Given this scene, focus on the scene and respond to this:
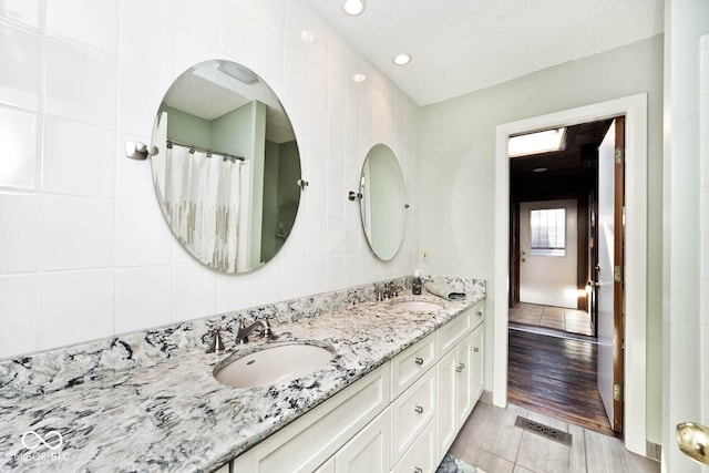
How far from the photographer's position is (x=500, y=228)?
207cm

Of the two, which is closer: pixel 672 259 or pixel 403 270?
pixel 672 259

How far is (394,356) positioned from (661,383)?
164 centimetres

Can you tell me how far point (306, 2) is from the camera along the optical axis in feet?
4.68

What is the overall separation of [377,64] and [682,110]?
5.13ft

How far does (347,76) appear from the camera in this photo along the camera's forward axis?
5.62 ft

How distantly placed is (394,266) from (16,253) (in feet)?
6.09

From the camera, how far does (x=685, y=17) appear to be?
116 centimetres

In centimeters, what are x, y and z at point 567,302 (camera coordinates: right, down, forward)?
(385, 120, 512)

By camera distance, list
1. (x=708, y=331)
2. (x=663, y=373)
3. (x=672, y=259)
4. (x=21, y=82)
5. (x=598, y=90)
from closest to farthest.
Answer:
(x=21, y=82) → (x=708, y=331) → (x=672, y=259) → (x=663, y=373) → (x=598, y=90)

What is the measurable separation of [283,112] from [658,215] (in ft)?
6.89

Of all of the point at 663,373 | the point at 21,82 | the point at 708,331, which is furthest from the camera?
the point at 663,373

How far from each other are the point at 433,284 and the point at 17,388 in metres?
2.07

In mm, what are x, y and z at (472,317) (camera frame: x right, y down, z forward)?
(798, 547, 1918)

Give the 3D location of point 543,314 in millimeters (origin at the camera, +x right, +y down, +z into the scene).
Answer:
(3104, 1274, 4660)

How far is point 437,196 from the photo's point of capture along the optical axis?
94.3 inches

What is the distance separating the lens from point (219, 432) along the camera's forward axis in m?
0.56

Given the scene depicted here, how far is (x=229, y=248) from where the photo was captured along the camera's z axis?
1121mm

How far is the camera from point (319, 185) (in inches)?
59.9

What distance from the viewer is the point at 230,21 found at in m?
1.13

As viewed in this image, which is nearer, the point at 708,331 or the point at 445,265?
the point at 708,331

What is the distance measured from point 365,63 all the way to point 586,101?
1.44 m

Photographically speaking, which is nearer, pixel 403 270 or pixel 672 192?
pixel 672 192
